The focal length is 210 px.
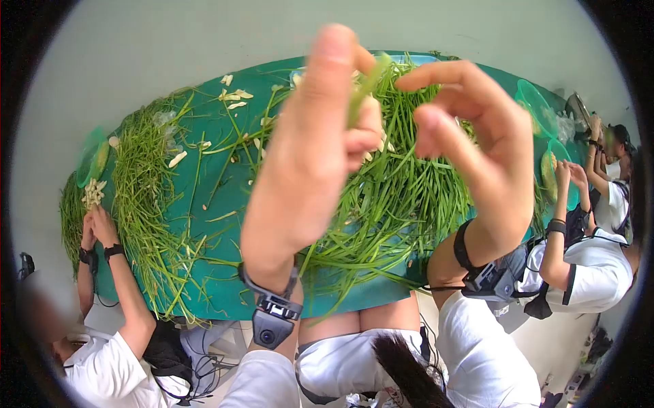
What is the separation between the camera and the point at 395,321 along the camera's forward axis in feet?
1.48

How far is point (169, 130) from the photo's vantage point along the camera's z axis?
0.40 m

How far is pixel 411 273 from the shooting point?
340mm

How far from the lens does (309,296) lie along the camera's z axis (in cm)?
33.5

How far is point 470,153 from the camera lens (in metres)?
0.09

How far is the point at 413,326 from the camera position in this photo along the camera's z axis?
459mm

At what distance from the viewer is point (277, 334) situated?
13.1 cm

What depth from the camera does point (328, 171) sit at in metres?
0.08

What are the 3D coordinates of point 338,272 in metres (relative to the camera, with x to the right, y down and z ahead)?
(0.018, 0.127, 0.347)

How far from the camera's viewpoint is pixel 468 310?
0.650ft

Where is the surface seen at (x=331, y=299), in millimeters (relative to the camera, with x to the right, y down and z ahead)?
(6, 181, 349)
